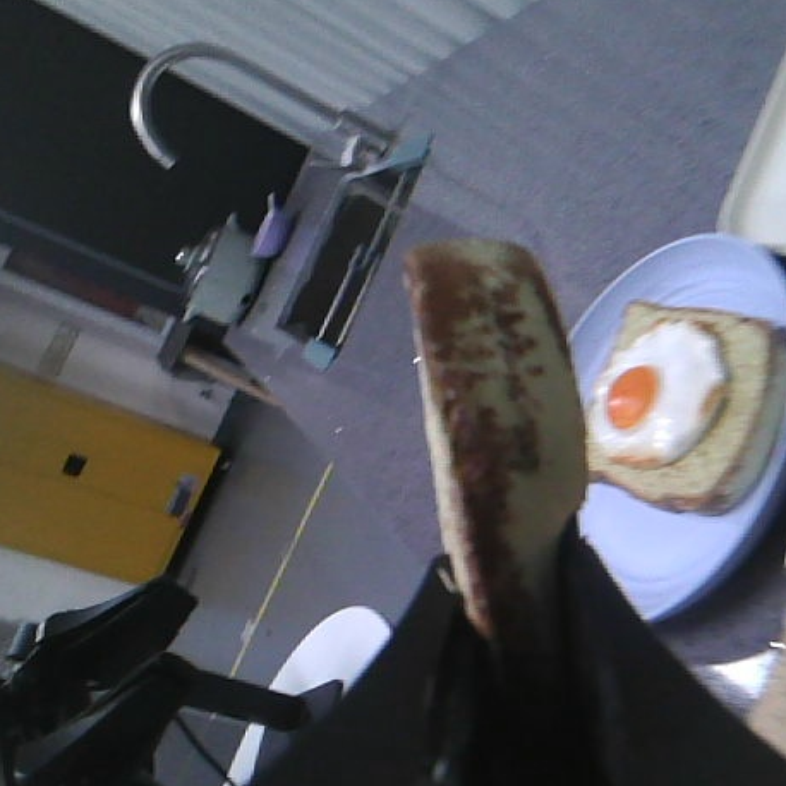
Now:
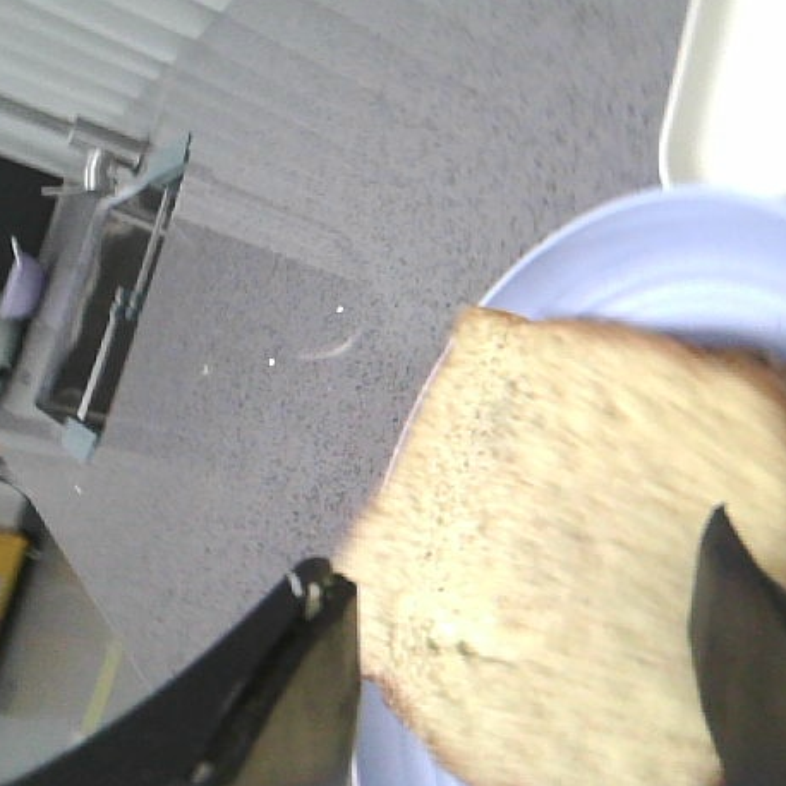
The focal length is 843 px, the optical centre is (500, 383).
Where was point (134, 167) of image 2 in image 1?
[380, 152]
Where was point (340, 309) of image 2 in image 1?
hidden
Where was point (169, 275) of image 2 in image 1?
[403, 241]
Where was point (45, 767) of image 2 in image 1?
on the gripper
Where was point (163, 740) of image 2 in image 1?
on the gripper
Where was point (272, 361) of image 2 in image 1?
hidden
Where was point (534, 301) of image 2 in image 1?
[644, 283]
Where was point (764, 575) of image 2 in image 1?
on the gripper
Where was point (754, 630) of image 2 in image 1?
on the gripper
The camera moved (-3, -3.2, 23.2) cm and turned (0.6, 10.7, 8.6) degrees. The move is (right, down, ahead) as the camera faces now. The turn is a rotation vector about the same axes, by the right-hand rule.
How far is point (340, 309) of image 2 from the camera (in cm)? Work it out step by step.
In image 1: hidden, so can't triangulate
Depth by eye ≈ 47.8 cm
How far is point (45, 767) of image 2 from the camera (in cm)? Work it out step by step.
In image 1: it moves with the camera, so can't triangulate
Depth by eye ≈ 6.9 cm
